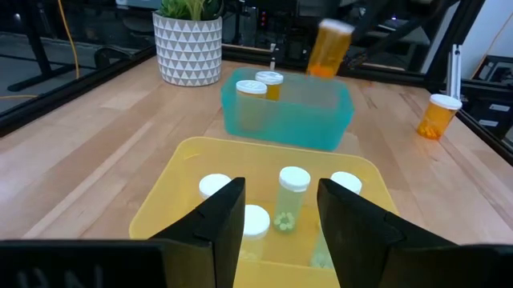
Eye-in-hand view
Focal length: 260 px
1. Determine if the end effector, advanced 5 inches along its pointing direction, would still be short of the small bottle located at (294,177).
no
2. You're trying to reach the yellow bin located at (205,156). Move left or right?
Looks like left.
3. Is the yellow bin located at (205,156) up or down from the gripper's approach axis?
Go down.
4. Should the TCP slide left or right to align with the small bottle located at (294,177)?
The answer is right.
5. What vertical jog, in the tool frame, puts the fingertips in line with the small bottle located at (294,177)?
It's 4.6 centimetres down.
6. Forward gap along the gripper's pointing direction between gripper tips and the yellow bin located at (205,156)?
About 14.7 centimetres along the axis.
